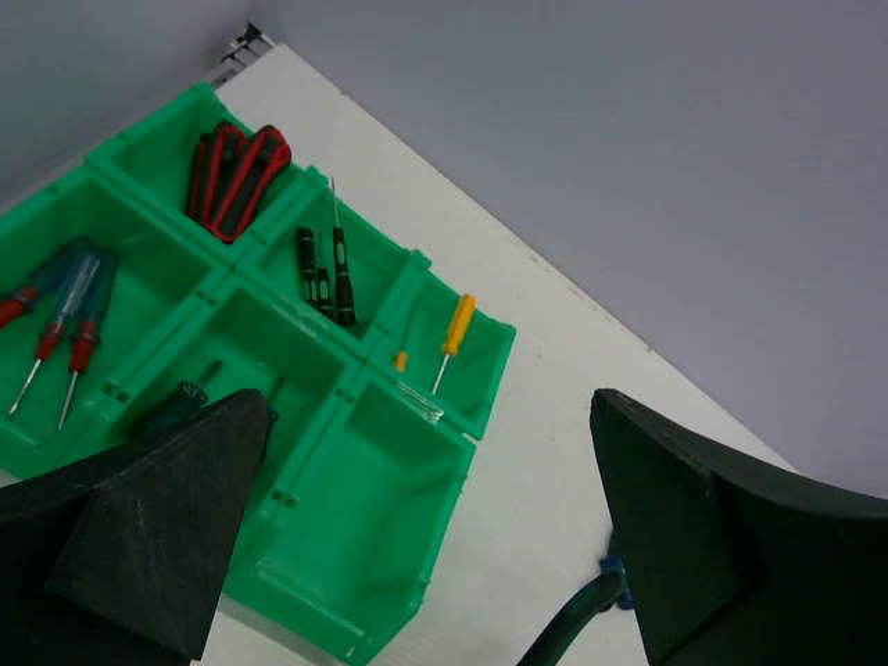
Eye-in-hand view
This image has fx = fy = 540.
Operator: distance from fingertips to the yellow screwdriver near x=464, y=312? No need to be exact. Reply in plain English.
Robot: The distance separating the yellow screwdriver near x=464, y=312 from the fingertips is 40 centimeters.
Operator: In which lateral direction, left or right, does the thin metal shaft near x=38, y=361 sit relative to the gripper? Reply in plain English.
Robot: To bring the tool in line with the thin metal shaft near x=38, y=361, nudge it left.
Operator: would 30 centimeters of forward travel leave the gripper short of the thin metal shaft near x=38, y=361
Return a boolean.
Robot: False
